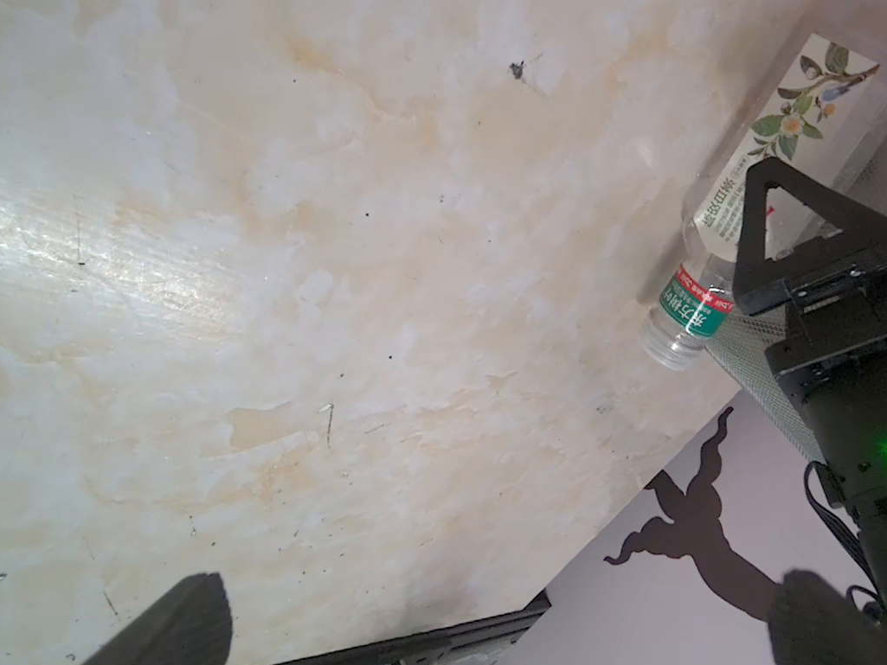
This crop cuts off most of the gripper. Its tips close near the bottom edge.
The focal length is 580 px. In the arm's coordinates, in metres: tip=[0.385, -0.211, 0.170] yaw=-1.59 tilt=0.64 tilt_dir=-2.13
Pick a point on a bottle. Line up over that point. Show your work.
Bottle: at (840, 82)
Spot straight below the gripper: (224, 142)
Error right in the picture ≈ 0.284 m
Error up in the picture ≈ -0.037 m, after correcting for the viewing angle (in raw pixels, the point is above the landing spot)
Picture right, in the arm's axes = (cos(yaw), sin(yaw)) = (cos(-1.59), sin(-1.59)) = (-0.019, -1.000)
Picture up, in the arm's axes = (-sin(yaw), cos(yaw)) = (1.000, -0.019)
Move = error right × picture right + error up × picture up = 0.284 × (-0.019, -1.000) + (-0.037) × (1.000, -0.019) = (-0.042, -0.283) m
Target = tip + move = (0.385, -0.211) + (-0.042, -0.283) = (0.343, -0.494) m
Length of the move = √((-0.042)² + (-0.283)²) = 0.286 m
Lined up to begin with (within 0.02 m)? 0.286 ≥ 0.02, so no
